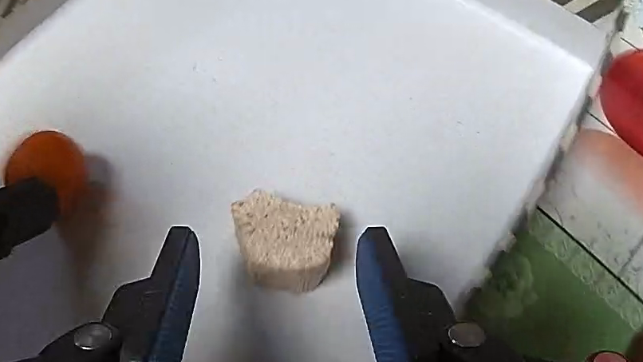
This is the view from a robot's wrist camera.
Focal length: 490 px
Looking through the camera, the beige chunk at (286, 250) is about 131 mm away.
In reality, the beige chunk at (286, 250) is 29 mm wide.
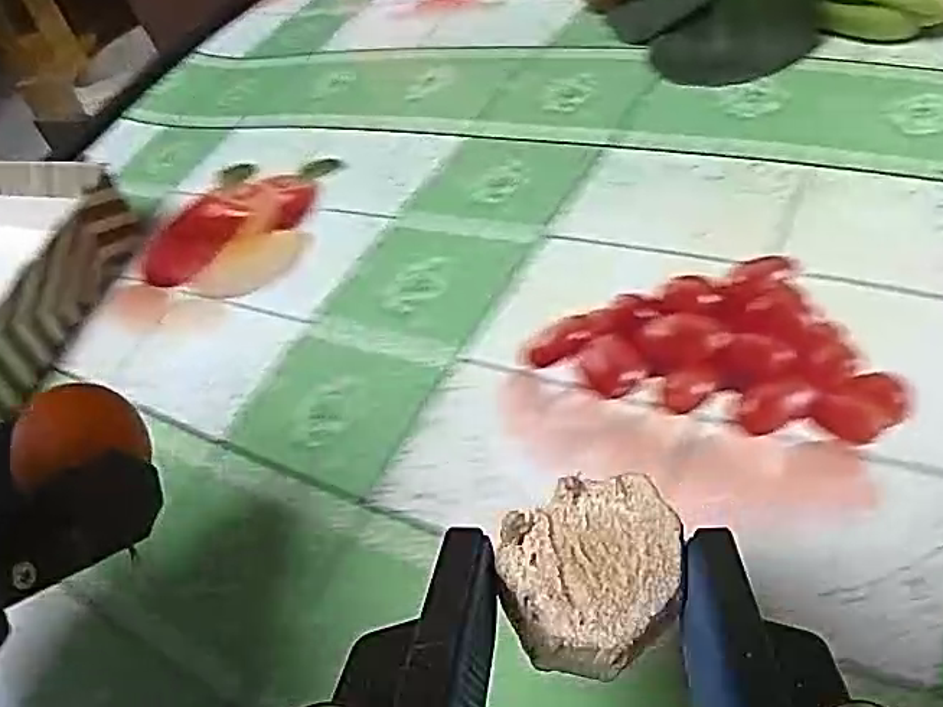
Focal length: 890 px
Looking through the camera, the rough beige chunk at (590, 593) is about 112 mm away.
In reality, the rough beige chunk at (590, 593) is 24 mm wide.
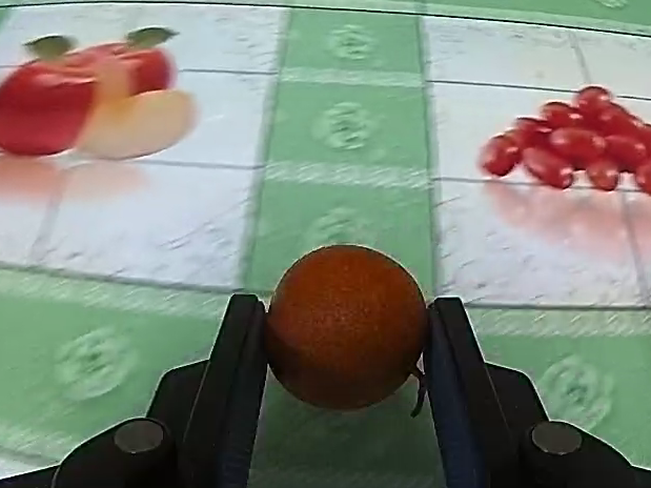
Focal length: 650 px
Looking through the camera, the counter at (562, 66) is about 260 mm away.
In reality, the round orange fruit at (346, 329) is 28 mm wide.
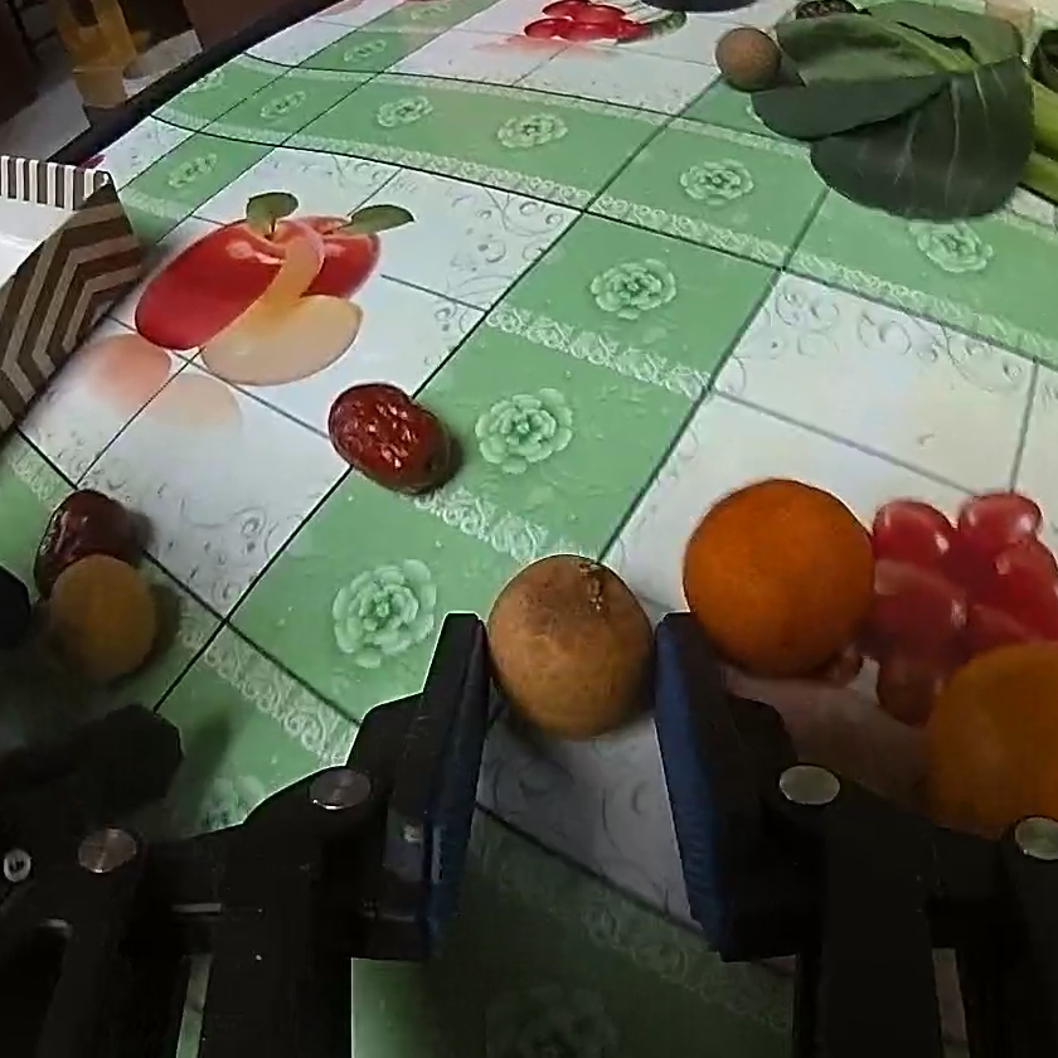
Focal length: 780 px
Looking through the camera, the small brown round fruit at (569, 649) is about 107 mm away.
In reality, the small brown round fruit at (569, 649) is 24 mm wide.
